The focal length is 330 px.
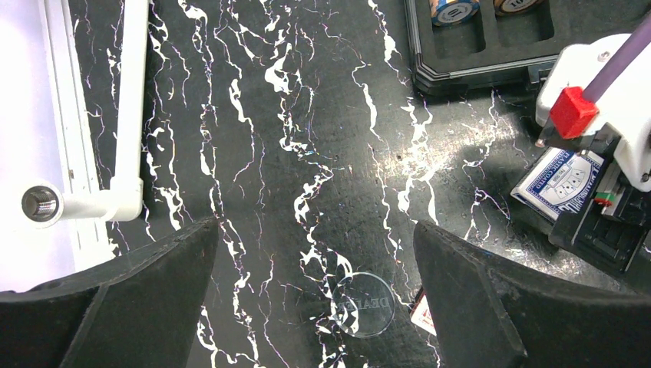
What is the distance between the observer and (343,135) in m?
0.351

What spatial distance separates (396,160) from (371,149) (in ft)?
0.091

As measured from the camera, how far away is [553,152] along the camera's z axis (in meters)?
0.291

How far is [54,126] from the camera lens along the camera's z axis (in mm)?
468

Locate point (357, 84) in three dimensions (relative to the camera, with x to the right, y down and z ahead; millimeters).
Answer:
(40, -109, 352)

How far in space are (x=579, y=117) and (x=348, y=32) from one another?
0.263m

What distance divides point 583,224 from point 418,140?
0.168m

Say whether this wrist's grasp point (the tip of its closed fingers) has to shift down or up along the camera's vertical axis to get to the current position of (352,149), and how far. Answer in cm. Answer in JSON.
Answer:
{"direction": "up", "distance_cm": 5.8}

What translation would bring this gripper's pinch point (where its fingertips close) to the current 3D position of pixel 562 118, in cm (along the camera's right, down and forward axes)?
(12.1, -5.1, 1.1)

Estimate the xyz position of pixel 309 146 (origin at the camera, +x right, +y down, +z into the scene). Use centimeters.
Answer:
(-1.0, -4.4, 35.9)

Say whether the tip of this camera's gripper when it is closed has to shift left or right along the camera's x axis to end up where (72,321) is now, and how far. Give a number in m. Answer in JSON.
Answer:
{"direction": "left", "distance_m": 0.045}

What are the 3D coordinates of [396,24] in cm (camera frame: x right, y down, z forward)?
(8.1, -17.2, 34.8)

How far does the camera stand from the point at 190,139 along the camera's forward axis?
39.1 cm

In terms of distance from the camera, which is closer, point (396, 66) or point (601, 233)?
point (601, 233)

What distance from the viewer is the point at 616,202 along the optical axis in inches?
7.16

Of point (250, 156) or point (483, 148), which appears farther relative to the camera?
point (250, 156)

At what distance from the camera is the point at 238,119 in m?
0.379

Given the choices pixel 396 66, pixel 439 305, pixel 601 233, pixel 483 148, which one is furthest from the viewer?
pixel 396 66

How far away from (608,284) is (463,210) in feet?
0.447

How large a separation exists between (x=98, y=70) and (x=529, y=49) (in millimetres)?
487

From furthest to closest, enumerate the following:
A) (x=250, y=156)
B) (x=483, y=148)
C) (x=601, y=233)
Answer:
1. (x=250, y=156)
2. (x=483, y=148)
3. (x=601, y=233)

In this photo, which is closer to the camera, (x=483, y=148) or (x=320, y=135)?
(x=483, y=148)

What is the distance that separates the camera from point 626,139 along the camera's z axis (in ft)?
0.512

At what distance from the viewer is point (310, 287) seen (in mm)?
347

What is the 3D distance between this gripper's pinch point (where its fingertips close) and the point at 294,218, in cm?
20.9

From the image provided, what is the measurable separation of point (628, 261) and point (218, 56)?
41.2 centimetres

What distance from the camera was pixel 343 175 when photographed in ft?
1.143
